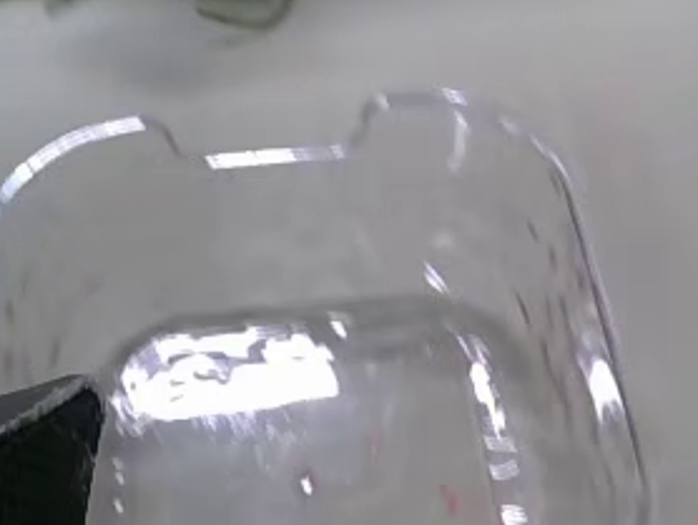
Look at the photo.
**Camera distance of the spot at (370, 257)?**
32.3 cm

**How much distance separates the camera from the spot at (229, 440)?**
28.7 cm

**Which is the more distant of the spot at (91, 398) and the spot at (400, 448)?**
the spot at (400, 448)

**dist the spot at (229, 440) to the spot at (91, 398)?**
19.2 cm

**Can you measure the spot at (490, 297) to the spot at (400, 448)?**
5.9 cm

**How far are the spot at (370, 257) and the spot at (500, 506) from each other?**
9.3 cm

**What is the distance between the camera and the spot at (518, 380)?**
29.2 cm

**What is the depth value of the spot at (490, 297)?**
31.0 cm

